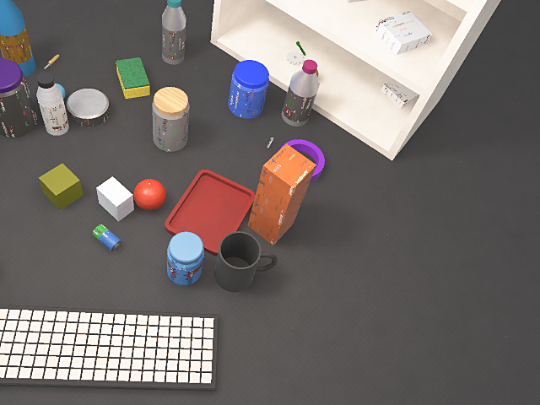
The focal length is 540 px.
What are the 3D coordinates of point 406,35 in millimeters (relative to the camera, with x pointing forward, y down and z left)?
(1099, -338, -275)

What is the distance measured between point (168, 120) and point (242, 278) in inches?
13.64

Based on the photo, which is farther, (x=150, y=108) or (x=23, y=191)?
(x=150, y=108)

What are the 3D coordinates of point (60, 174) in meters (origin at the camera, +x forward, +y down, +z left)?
(1.020, -0.053, 0.393)

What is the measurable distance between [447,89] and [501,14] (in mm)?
415

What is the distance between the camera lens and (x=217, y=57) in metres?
1.327

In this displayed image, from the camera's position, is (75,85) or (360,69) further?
(360,69)

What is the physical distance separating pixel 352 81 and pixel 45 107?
704mm

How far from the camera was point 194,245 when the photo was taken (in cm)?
93.5

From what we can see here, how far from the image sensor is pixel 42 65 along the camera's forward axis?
1.223m

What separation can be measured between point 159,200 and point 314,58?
575 millimetres

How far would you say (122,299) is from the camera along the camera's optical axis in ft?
3.170

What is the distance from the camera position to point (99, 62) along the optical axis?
125.6 centimetres

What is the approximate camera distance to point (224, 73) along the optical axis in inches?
51.26

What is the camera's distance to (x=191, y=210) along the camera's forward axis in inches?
42.63

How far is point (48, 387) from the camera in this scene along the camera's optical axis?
0.869 m
